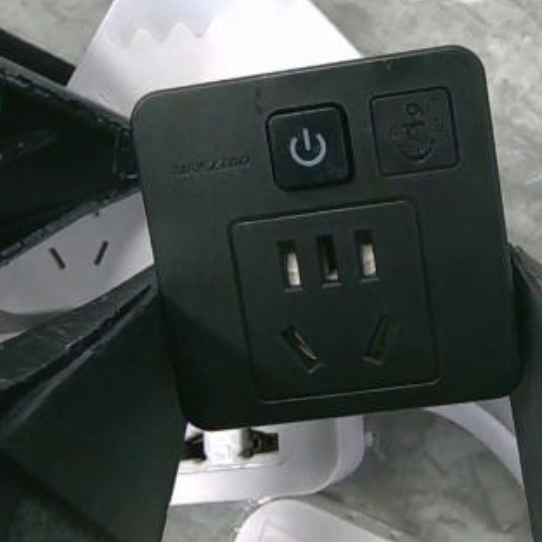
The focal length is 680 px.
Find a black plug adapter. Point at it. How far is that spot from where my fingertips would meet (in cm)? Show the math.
Where the fingertips would meet: pixel (350, 264), depth ≈ 14.9 cm
Black plug adapter: pixel (324, 217), depth ≈ 11.3 cm
Ahead = object depth − fingertip depth = 11.3 − 14.9 = -3.6 cm
Right of the fingertips ≈ -0.3 cm
Down from the fingertips ≈ -1.2 cm
Distance = √(ahead² + right² + down²) = √((-3.6)² + (-0.3)² + (-1.2)²) = 3.8 cm
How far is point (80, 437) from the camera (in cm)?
8.6
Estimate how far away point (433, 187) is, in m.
0.114
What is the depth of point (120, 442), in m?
0.099
